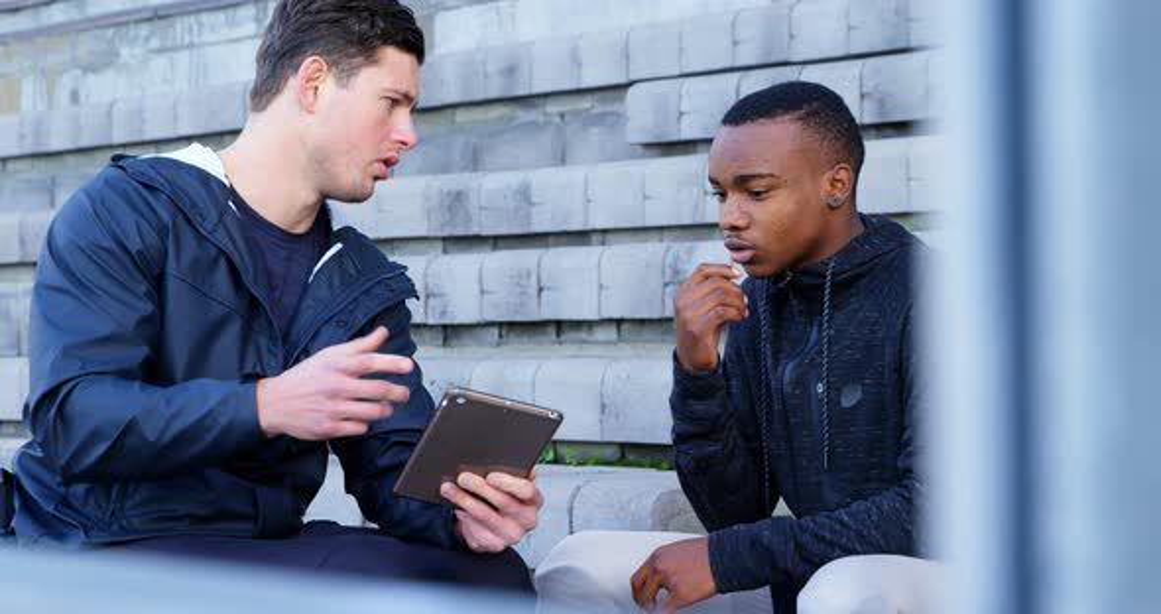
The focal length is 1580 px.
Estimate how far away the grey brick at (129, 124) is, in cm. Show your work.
Edges: (127, 99), (127, 143)
True size ≈ 19.5 cm
Apparent size = 143 − 99 = 44 px
Depth = focal length × true size / apparent size = 1580 × 19.5 / 44 = 700.2 cm
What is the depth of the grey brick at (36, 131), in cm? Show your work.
Edges: (36, 111), (32, 152)
True size ≈ 19.1 cm
Apparent size = √((36 − 32)² + (152 − 111)²) = 41 px
Depth = focal length × true size / apparent size = 1580 × 19.1 / 41 = 736.0 cm
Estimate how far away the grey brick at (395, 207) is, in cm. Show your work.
Edges: (357, 207), (426, 207)
True size ≈ 24.6 cm
Apparent size = 426 − 357 = 69 px
Depth = focal length × true size / apparent size = 1580 × 24.6 / 69 = 563.3 cm
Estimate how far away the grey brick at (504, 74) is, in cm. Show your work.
Edges: (507, 46), (507, 97)
True size ≈ 18.3 cm
Apparent size = 97 − 46 = 51 px
Depth = focal length × true size / apparent size = 1580 × 18.3 / 51 = 566.9 cm
